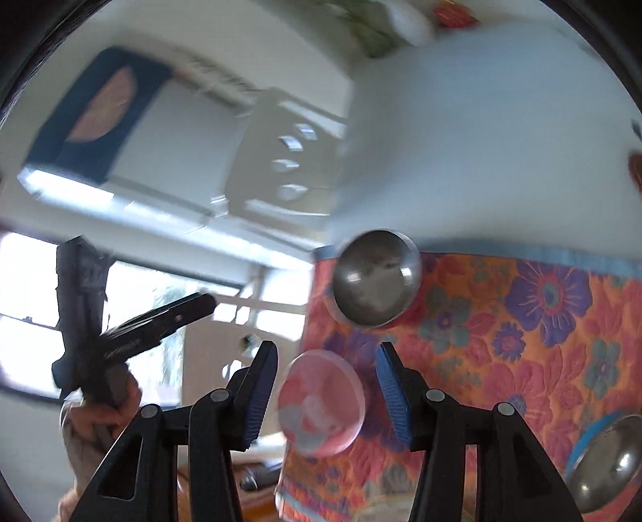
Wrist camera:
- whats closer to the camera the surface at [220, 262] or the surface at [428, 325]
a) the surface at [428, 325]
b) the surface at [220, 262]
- a
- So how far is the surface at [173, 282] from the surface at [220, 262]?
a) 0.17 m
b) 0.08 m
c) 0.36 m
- c
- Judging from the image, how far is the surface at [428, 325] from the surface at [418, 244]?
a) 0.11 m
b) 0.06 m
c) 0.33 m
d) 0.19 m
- a
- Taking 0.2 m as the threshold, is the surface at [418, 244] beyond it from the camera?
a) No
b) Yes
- b
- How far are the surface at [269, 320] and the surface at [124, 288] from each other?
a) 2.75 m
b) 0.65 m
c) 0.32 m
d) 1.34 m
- d
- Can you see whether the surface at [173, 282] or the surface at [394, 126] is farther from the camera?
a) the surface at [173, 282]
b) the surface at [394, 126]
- a
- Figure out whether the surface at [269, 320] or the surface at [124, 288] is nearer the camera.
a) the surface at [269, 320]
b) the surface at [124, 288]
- a
